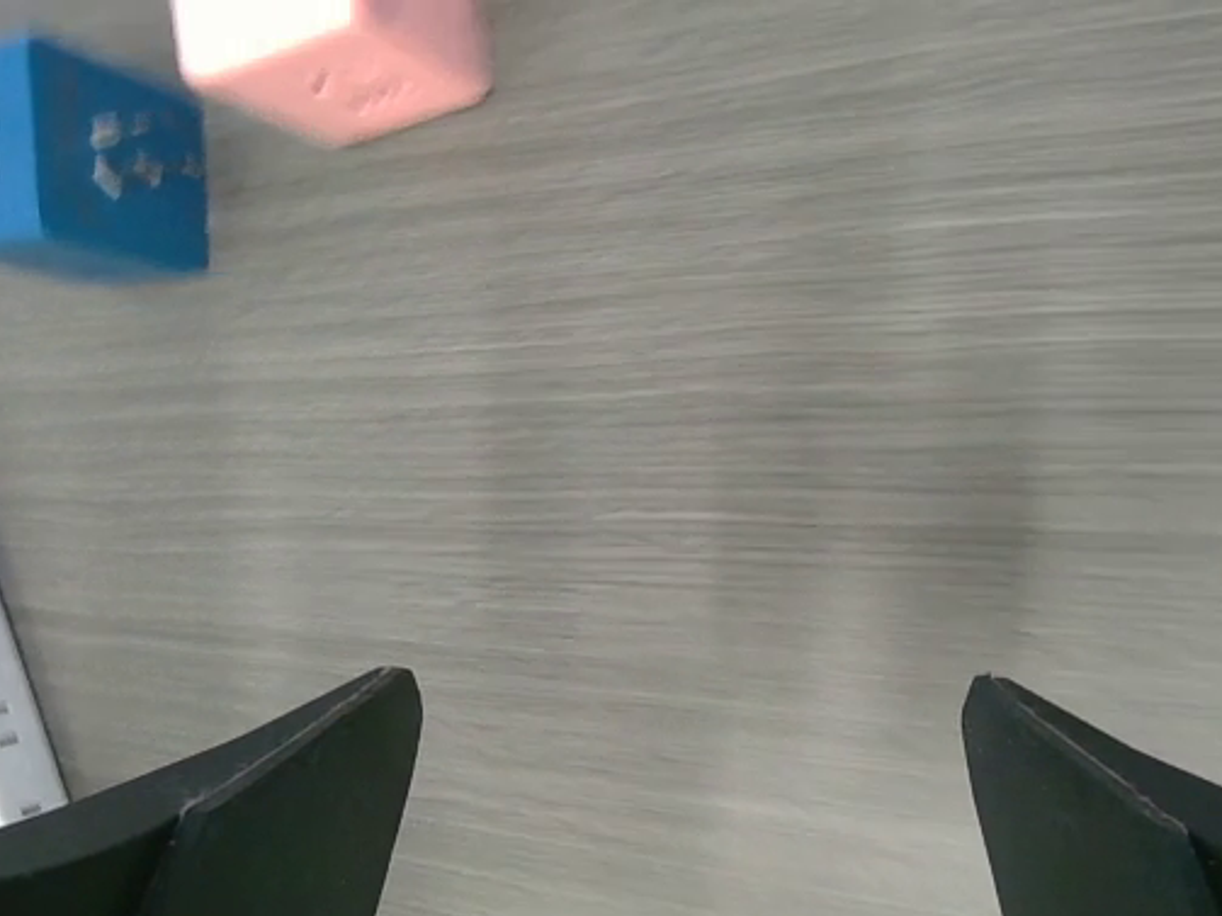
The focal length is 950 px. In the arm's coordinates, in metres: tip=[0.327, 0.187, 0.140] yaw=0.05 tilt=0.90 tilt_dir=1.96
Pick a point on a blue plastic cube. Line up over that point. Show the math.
Blue plastic cube: at (64, 159)
Where the gripper would land: (863, 630)
Gap right in the image: about -0.231 m
Gap up in the image: about 0.138 m
Image right, in the arm's axes = (cos(yaw), sin(yaw)) = (cos(0.05), sin(0.05)) = (0.999, 0.050)
Image up, in the arm's axes = (-sin(yaw), cos(yaw)) = (-0.050, 0.999)
Move = gap right * image right + gap up * image up = -0.231 * (0.999, 0.050) + 0.138 * (-0.050, 0.999) = (-0.238, 0.126) m
Goal = tip + move = (0.327, 0.187) + (-0.238, 0.126) = (0.089, 0.313) m
Length of the move = sqrt((-0.238)^2 + 0.126^2) = 0.269 m
Lined up before the move (within 0.02 m)? 0.269 >= 0.02, so no
